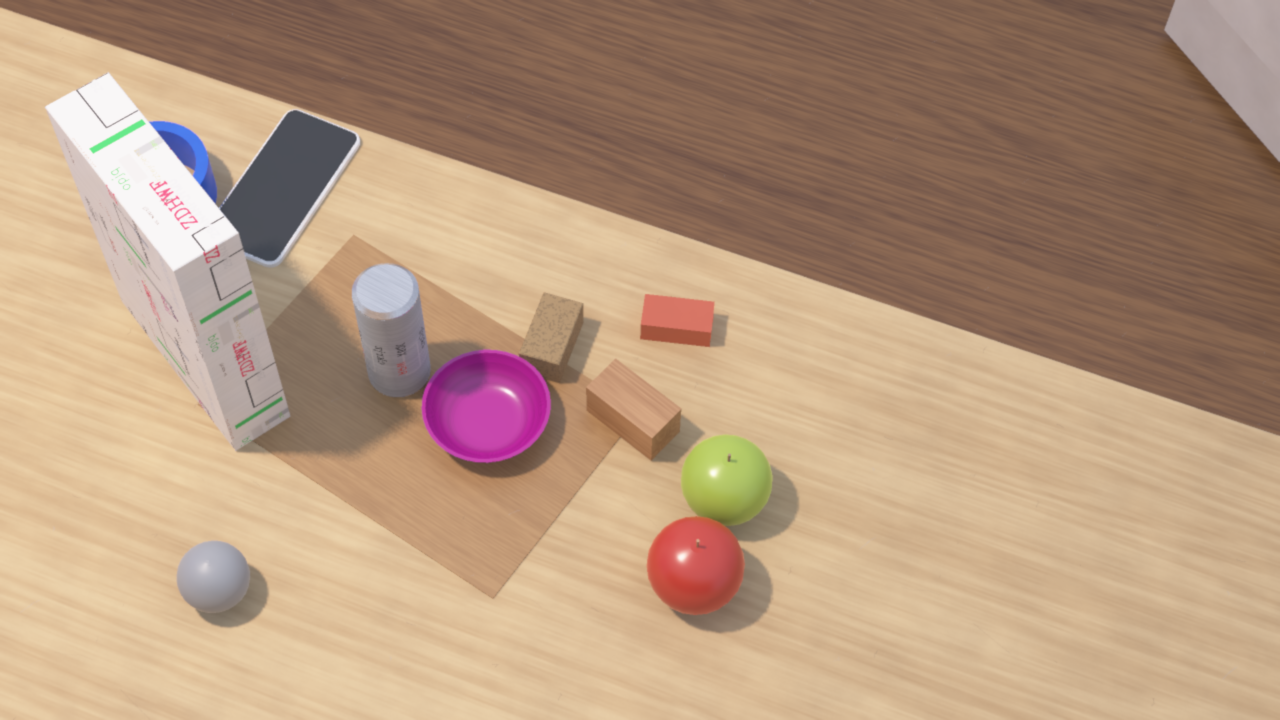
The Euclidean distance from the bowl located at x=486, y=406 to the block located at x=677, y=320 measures 18 cm.
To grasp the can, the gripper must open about 5 cm.
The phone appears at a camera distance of 179 cm.
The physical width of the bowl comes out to 11 cm.
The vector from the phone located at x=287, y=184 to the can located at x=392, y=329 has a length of 27 cm.
